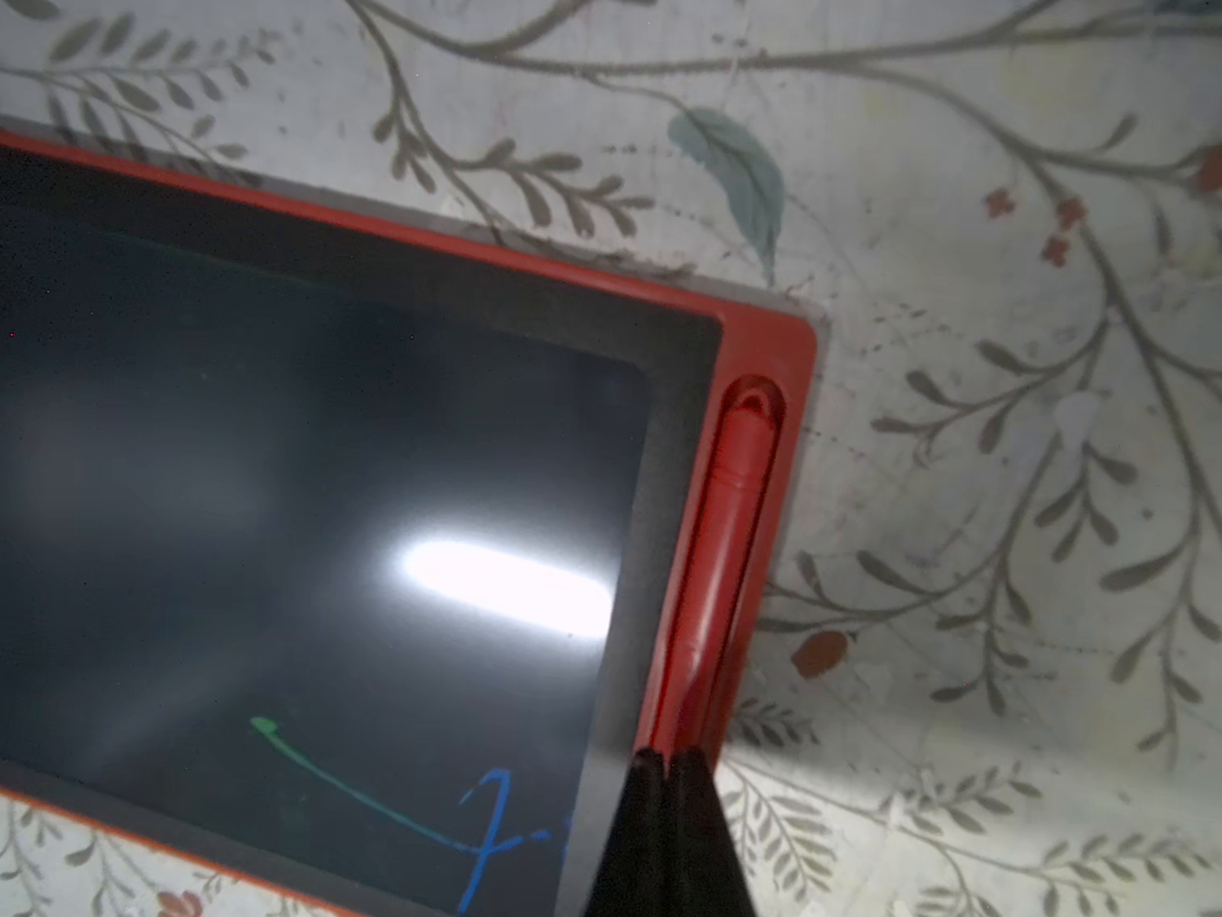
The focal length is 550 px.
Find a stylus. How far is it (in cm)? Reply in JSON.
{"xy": [746, 434], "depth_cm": 8.8}
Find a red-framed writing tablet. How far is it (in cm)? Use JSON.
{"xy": [355, 486], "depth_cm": 10.1}
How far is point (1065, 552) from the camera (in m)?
0.090
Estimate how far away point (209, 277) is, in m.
0.097
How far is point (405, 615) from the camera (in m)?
0.106
